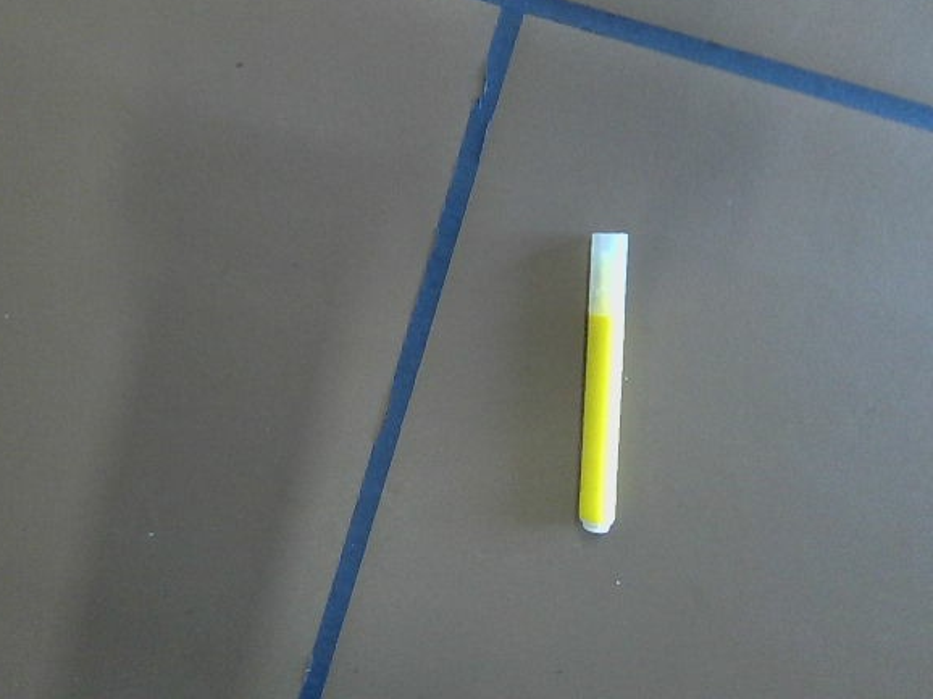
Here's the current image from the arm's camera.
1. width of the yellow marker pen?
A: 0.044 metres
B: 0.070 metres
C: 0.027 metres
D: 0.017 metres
D
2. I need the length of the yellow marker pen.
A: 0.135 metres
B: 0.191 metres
A
